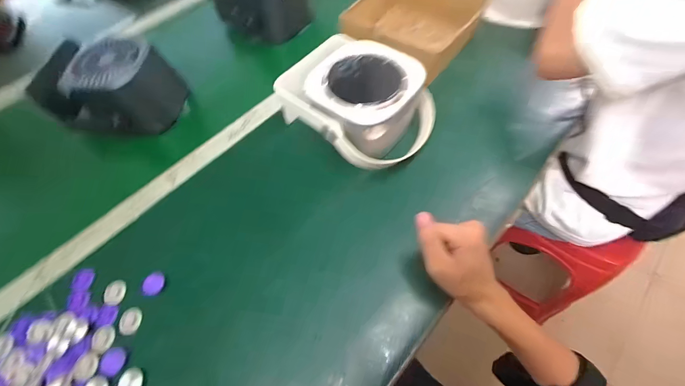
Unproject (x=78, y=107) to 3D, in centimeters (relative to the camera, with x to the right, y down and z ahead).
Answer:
(-46.1, -14.9, 52.3)

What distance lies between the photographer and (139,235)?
0.406 metres

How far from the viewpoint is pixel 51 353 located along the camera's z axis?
1.116 feet

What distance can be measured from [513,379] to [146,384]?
1.371 feet

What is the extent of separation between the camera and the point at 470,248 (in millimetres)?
302

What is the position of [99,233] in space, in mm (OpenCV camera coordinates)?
(-343, 58, 421)

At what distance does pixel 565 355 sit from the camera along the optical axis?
308mm

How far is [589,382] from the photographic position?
0.957ft

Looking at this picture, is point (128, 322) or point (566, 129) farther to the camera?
point (566, 129)

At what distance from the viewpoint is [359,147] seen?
1.335ft

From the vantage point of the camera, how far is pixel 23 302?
15.15 inches

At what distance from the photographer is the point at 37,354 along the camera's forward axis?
34.0 cm

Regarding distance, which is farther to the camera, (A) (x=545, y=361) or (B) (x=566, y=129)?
(B) (x=566, y=129)

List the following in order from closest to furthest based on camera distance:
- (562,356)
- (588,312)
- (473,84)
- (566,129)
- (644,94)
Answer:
(562,356) → (644,94) → (566,129) → (473,84) → (588,312)

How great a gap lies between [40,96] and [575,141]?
0.894 m

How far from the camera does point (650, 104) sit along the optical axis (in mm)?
405

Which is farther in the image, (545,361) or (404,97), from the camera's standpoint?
(404,97)

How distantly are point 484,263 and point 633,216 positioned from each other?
0.455m

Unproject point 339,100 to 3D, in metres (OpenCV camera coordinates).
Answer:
(-0.004, -0.123, 0.399)

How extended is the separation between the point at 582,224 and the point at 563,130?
22.4cm

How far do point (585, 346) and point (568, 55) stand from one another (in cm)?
107.8

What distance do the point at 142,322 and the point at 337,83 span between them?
38.8 centimetres

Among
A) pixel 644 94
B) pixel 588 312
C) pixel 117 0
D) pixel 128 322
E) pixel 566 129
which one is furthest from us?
pixel 588 312
